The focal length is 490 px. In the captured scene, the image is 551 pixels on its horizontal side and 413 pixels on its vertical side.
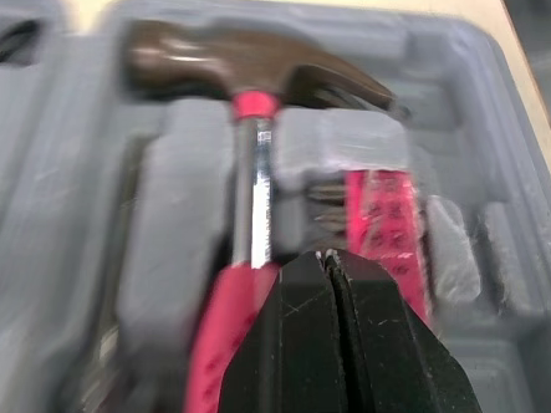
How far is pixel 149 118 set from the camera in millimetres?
133

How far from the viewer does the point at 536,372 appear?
0.104 meters

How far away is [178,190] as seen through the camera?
0.379 feet

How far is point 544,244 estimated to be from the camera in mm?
115

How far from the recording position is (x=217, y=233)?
4.38 inches

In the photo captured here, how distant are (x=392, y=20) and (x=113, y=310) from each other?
0.120 m

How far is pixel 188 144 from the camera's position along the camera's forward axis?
0.405 ft

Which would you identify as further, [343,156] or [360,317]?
[343,156]

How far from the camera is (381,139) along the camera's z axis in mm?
128

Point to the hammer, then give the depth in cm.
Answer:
[255,76], 13.9 cm

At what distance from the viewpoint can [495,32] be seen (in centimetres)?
18.6

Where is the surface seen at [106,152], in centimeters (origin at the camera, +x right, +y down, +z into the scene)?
(-4.1, -1.3, 12.1)

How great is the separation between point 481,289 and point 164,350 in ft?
0.238

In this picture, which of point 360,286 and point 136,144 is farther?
point 136,144

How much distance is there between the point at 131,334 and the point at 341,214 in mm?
56

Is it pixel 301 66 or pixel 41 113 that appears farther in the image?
pixel 301 66

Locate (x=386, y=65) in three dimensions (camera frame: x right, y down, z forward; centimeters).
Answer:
(3.5, -4.5, 15.7)

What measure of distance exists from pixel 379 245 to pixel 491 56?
81 millimetres
